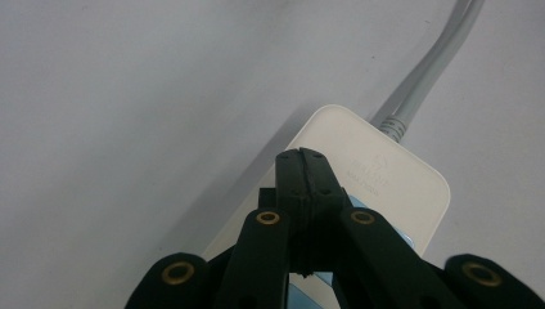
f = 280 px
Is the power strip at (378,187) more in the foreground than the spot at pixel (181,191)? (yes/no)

Yes

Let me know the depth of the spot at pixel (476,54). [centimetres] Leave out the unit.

17.3

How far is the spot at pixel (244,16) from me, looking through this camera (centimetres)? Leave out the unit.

17.4

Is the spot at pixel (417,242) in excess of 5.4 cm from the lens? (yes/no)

Yes

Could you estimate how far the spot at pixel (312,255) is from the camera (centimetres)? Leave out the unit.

7.6

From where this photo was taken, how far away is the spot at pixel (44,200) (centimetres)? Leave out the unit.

13.6

